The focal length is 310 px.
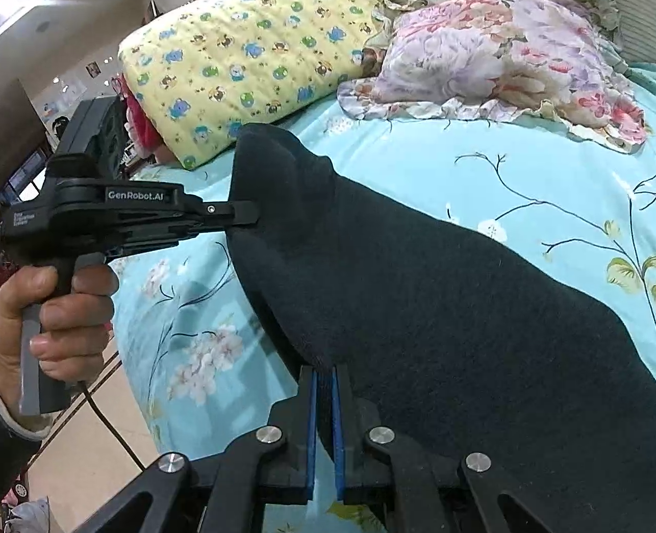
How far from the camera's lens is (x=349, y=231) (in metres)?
0.219

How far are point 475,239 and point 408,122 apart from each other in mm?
298

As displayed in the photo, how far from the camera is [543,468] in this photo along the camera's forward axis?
8.2 cm

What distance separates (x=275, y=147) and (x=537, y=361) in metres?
0.252

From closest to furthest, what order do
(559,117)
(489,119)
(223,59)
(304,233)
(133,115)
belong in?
(304,233) → (559,117) → (489,119) → (223,59) → (133,115)

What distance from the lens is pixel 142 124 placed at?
1.524 feet

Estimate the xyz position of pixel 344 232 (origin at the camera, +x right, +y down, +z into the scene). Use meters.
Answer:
(0.011, -0.024, 0.222)

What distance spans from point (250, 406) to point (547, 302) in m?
0.188

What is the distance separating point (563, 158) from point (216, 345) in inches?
14.73

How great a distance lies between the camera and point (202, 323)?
10.44 inches

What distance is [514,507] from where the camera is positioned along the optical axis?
0.043 meters

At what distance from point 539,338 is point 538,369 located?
15mm

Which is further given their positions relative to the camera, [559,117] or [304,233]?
[559,117]

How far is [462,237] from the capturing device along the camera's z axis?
0.173m

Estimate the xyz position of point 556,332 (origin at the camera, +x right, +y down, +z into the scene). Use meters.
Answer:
(0.107, 0.028, 0.115)

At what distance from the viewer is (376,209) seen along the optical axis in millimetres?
224

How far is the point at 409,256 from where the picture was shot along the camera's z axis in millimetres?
178

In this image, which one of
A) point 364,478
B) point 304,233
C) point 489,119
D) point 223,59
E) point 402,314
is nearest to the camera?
point 364,478

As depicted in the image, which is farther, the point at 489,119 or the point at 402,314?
the point at 489,119

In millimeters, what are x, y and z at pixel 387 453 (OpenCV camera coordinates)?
(14, 44, 64)

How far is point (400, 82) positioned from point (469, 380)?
45.4cm

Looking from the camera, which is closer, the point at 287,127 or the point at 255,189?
the point at 255,189

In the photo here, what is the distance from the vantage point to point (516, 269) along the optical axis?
0.145 meters
